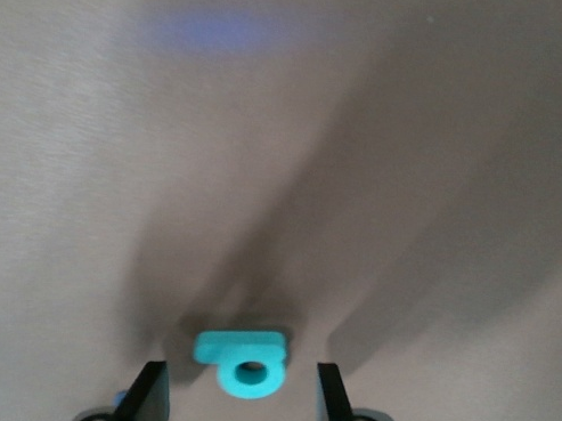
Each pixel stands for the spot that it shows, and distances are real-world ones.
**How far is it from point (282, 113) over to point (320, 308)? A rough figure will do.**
7 cm.

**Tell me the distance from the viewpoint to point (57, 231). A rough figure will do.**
14 cm.

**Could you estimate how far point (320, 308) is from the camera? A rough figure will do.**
16 cm.

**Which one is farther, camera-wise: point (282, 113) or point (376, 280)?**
Point (376, 280).

